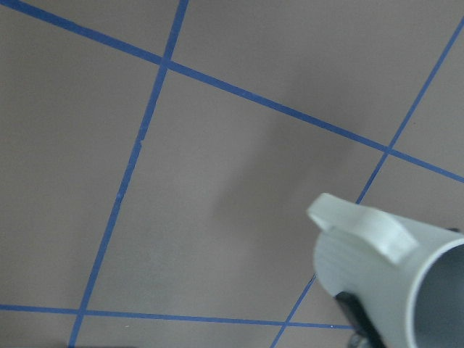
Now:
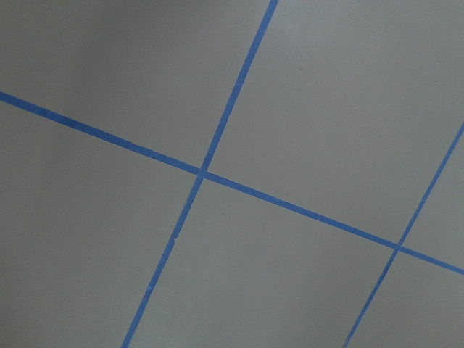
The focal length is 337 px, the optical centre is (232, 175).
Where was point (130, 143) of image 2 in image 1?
[73, 24]
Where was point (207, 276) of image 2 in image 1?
[182, 182]
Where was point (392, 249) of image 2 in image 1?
[382, 152]
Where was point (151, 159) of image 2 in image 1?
[103, 45]
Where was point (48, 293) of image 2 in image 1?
[8, 202]
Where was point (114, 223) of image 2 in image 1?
[69, 123]
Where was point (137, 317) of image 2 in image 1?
[110, 226]
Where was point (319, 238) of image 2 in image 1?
[302, 139]
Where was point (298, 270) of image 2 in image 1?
[280, 174]
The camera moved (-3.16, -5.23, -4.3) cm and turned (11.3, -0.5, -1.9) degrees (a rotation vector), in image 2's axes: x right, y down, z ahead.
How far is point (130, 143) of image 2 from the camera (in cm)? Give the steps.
Match in image 1: (73, 24)
Lens distortion: small
Corrected for the turn = (73, 24) rotated by (-11.3, 0.5, 1.9) degrees = (90, 94)
Disparity in y = 94 - 143 = -49 px
Pixels from centre = 94 - 175 = -81 px
Depth = (focal length * move down - pixels from centre * move ahead) / disparity = (337 * (-5.23) - (-81) * (-4.3)) / (-49) = (-1762.51 - 348.3) / (-49) = -2110.81 / (-49) = 43.1 cm
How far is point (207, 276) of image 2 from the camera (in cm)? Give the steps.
Match in image 1: (182, 182)
Lens distortion: small
Corrected for the turn = (182, 182) rotated by (-11.3, 0.5, 1.9) degrees = (183, 248)
Disparity in y = 248 - 276 = -28 px
Pixels from centre = 248 - 175 = 73 px
Depth = (focal length * move down - pixels from centre * move ahead) / disparity = (337 * (-5.23) - 73 * (-4.3)) / (-28) = (-1762.51 - (-313.9)) / (-28) = -1448.61 / (-28) = 51.7 cm
